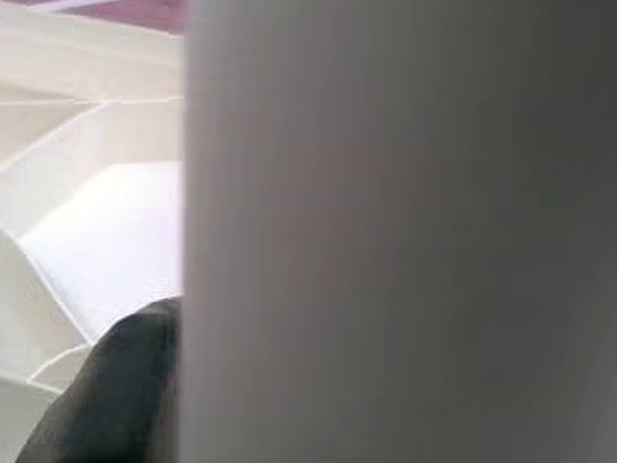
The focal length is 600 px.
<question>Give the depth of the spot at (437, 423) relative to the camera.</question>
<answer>5.8 cm</answer>
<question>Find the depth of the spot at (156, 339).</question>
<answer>7.5 cm</answer>
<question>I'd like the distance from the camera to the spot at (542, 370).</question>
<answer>5.6 cm</answer>
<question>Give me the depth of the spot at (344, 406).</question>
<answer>5.8 cm</answer>
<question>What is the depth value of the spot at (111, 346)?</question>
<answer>7.4 cm</answer>
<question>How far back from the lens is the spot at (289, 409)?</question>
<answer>6.0 cm</answer>
